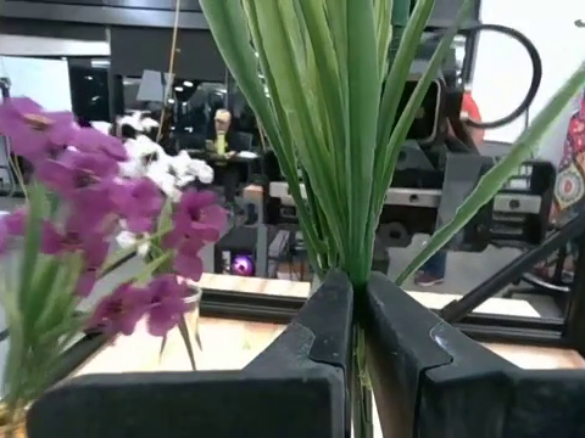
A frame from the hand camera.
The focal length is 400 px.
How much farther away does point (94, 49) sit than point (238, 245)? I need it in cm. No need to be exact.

217 centimetres

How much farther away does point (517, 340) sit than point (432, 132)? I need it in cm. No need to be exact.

36 centimetres

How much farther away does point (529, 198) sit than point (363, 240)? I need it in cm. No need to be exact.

14 centimetres

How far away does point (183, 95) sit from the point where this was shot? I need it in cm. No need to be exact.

421 centimetres

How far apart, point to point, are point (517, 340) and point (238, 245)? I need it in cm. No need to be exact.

172 centimetres

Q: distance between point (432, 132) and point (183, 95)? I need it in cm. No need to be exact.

432 centimetres

